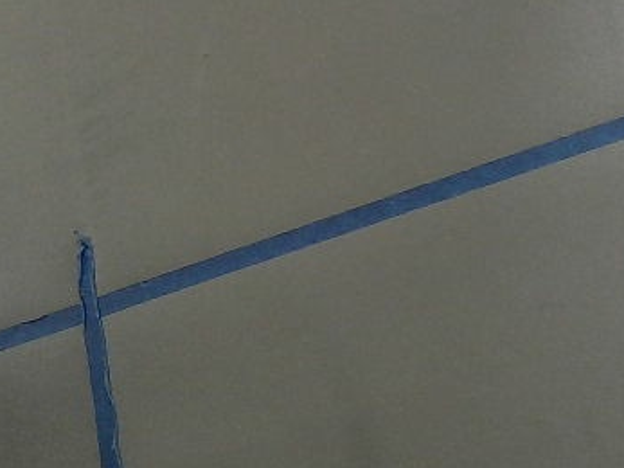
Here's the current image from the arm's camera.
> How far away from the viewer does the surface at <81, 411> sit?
36.3 cm
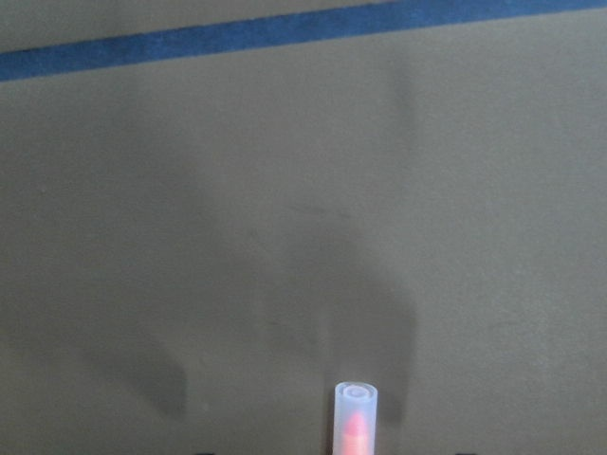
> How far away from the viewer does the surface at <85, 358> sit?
17.6 cm
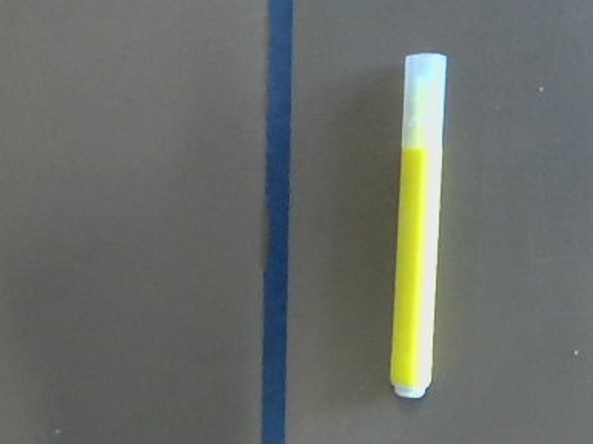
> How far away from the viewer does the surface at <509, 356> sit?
28.8 cm
